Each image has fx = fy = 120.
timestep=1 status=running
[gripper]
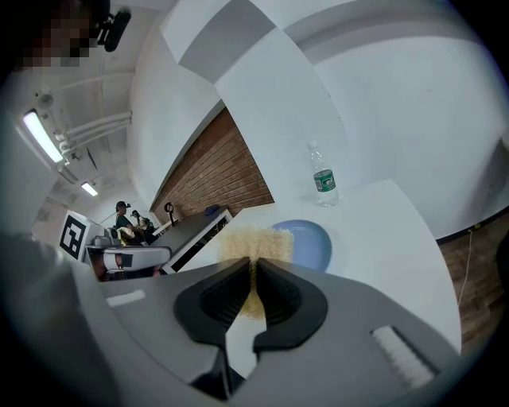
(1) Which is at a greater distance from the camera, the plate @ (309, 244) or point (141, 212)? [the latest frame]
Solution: point (141, 212)
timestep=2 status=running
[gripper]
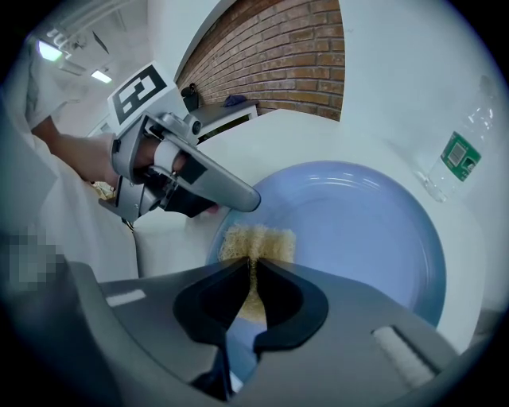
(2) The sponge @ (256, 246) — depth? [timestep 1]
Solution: approximately 11 centimeters
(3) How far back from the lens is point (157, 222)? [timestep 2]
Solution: approximately 19 centimeters
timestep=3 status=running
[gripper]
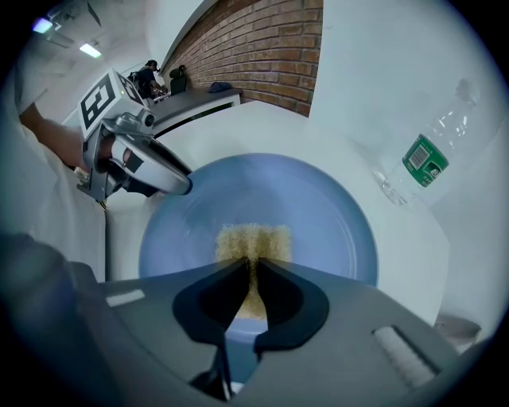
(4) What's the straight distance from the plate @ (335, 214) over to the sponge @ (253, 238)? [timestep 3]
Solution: approximately 10 centimeters
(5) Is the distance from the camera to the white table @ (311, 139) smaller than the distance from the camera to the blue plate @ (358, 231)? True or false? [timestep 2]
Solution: false
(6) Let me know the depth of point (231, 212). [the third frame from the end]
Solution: approximately 122 centimeters
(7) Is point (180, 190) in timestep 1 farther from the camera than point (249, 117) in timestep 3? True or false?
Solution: true
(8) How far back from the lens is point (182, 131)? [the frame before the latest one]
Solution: approximately 10 centimeters
